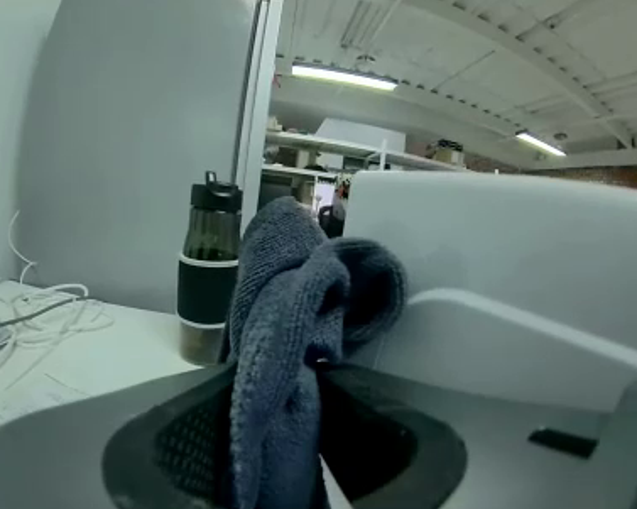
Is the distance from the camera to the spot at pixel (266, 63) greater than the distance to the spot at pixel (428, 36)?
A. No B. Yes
A. No

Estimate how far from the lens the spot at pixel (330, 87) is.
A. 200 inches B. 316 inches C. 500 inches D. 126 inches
D. 126 inches

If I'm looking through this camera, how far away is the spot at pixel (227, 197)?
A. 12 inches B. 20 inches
A. 12 inches

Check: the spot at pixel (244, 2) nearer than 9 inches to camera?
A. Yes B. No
B. No

